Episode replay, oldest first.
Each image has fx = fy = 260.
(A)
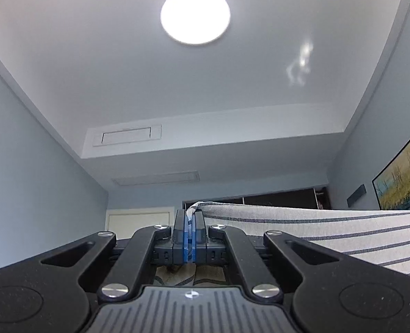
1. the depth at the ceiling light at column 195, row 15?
1.38 m.
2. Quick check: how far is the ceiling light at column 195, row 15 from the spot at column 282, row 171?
1.87 m.
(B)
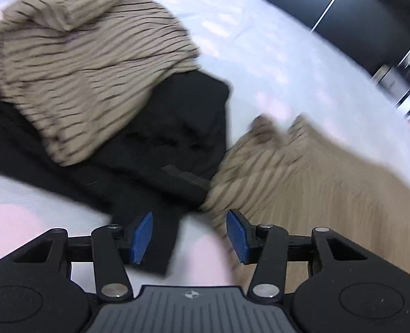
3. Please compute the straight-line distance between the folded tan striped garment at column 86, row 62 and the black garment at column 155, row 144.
0.11 m.
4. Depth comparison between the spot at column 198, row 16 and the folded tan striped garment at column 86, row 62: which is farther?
The spot at column 198, row 16.
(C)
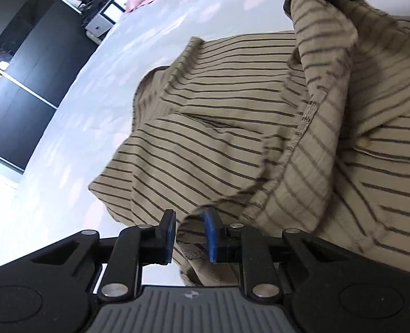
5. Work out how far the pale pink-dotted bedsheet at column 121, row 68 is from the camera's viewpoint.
0.74 m.
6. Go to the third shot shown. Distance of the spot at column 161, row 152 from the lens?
0.30 m.
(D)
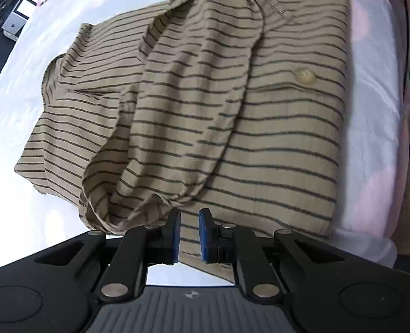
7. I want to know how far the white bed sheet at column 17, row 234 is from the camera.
0.39 m.
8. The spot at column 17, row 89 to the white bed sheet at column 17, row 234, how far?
0.53 m.
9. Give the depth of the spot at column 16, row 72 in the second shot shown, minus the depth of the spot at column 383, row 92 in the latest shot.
0.02 m.
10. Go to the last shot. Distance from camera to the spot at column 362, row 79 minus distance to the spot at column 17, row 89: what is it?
-0.49 m.
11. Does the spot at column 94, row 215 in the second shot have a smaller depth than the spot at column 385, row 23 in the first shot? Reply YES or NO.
YES.
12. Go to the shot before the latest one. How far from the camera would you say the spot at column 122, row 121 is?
0.53 m.
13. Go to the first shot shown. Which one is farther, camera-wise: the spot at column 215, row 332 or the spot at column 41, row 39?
The spot at column 41, row 39.
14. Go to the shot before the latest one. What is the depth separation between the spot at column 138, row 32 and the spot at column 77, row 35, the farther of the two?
1.12 m.
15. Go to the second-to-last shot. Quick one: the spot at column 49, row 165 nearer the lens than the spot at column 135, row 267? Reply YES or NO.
NO.
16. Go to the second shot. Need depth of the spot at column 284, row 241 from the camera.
0.09 m.
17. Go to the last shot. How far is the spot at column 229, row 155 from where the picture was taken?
0.18 m.
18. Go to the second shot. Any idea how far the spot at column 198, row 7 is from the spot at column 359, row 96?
0.72 m.
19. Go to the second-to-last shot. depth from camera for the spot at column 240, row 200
0.22 m.
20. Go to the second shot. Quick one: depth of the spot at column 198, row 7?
0.60 m.
